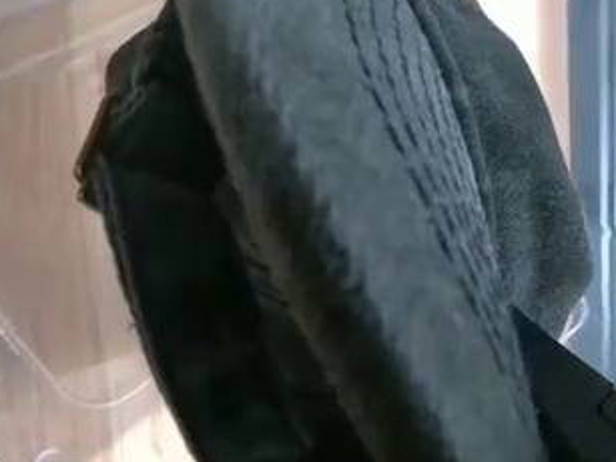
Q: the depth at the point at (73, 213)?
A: 22.8cm.
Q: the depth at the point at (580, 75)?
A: 32.3cm.
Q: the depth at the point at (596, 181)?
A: 33.9cm.
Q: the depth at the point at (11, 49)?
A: 21.3cm.
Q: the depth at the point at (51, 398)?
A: 23.2cm.
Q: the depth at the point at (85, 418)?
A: 23.8cm.
